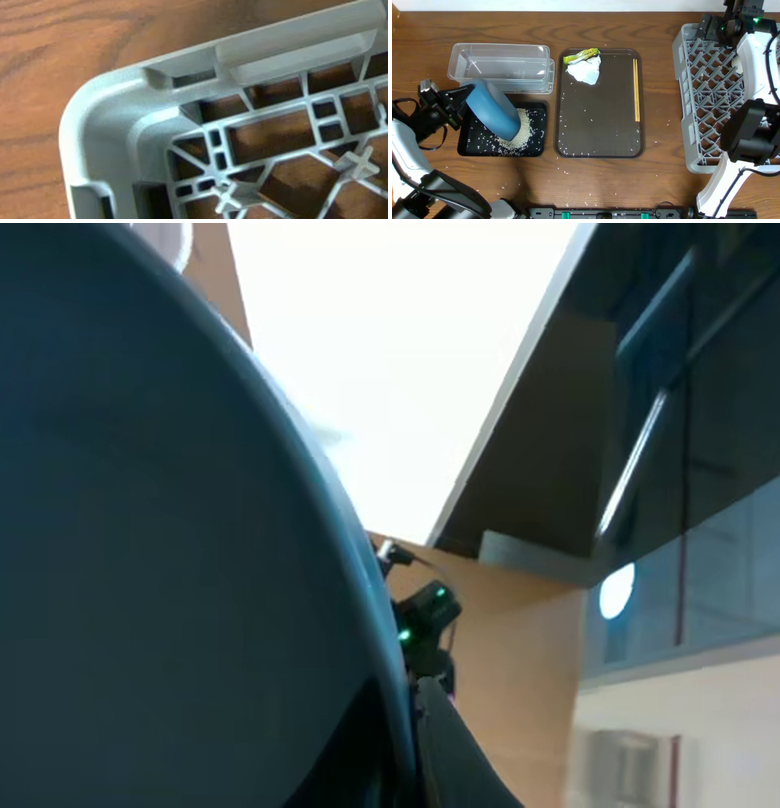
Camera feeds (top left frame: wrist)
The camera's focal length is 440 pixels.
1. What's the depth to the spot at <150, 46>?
Depth: 28.9 cm.
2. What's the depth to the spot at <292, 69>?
Depth: 20.3 cm.
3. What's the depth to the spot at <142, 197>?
Depth: 21.8 cm.
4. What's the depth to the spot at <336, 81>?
Depth: 24.3 cm.
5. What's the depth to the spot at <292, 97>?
Depth: 25.0 cm.
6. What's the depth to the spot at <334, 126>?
Depth: 23.5 cm.
